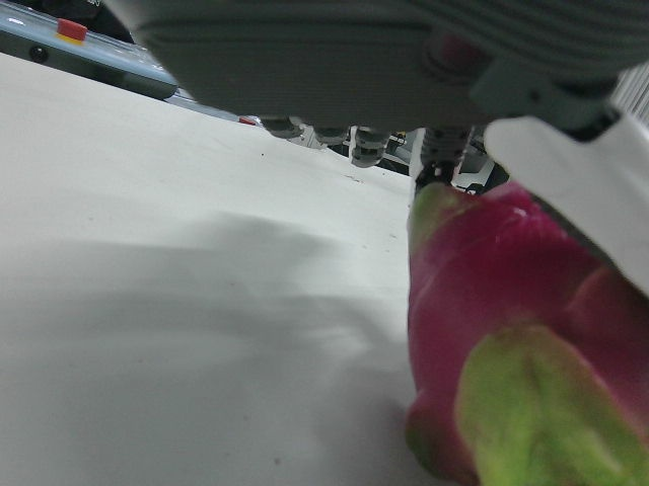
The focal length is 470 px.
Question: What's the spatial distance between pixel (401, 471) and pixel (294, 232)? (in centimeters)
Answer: 18.1

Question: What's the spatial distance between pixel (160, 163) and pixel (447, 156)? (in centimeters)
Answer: 21.0

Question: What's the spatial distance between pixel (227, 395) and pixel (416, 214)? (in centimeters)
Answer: 8.4

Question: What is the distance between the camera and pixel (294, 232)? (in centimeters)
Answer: 30.2

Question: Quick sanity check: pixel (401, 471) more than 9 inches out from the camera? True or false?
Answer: false

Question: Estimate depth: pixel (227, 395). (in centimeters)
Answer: 14.4

